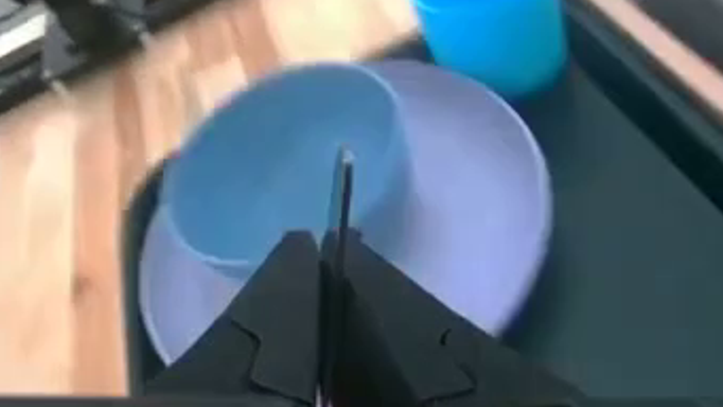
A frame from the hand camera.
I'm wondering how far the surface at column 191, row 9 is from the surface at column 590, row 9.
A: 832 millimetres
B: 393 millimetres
B
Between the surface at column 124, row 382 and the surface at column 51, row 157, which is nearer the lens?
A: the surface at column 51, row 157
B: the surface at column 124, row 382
B
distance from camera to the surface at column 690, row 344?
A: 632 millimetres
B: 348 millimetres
B
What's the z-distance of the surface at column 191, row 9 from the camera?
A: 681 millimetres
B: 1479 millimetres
A
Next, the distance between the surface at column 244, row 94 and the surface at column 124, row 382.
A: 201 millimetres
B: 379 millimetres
A
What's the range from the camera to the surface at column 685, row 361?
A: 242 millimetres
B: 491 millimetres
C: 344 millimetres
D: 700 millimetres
C
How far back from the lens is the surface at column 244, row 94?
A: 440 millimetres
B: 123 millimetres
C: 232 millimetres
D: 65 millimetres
A
